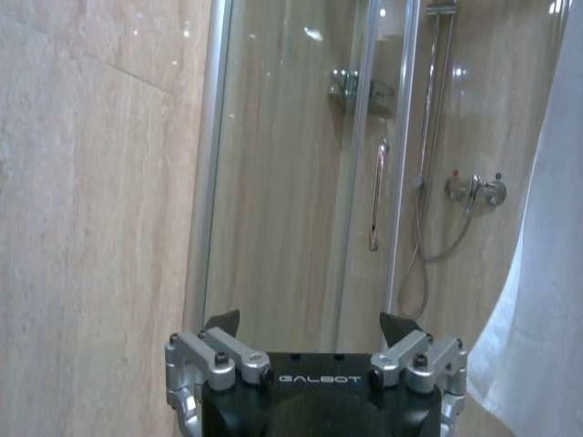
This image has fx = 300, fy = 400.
<question>depth check: the surface at (x=393, y=194) beyond the surface at (x=149, y=350)?</question>
<answer>No</answer>
<question>depth from camera for the surface at (x=32, y=320)
Reply in plain English.</question>
<answer>The surface at (x=32, y=320) sits 46.0 cm from the camera.</answer>
<question>In this picture, how far from the camera is the surface at (x=37, y=330)? Reply in plain English.</question>
<answer>In this image, the depth of the surface at (x=37, y=330) is roughly 46.8 cm.</answer>
<question>Less than 91 cm from the camera: is that where the surface at (x=57, y=354) is?</question>
<answer>Yes</answer>
<question>distance camera the surface at (x=291, y=73)
Reply in plain English.</question>
<answer>The surface at (x=291, y=73) sits 61.1 cm from the camera.</answer>
